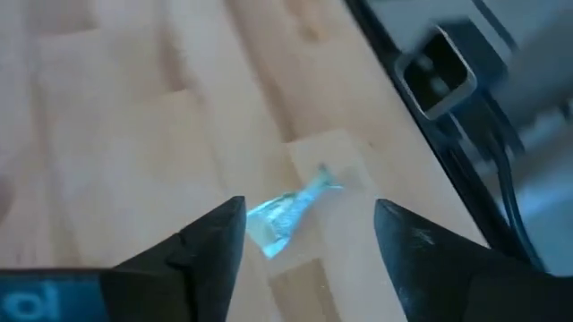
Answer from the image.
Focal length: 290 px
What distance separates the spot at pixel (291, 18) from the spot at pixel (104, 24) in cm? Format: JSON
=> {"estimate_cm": 13.6}
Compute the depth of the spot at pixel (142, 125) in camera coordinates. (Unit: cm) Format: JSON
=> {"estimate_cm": 17.6}
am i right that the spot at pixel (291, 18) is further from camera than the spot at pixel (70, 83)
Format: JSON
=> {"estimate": true}
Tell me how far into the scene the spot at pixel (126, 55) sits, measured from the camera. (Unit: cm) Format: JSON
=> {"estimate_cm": 19.3}
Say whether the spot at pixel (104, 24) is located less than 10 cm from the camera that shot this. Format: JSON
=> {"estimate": false}
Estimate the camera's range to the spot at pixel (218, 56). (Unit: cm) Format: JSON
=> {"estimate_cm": 20.5}
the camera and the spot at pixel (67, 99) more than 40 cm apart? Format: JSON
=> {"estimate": false}
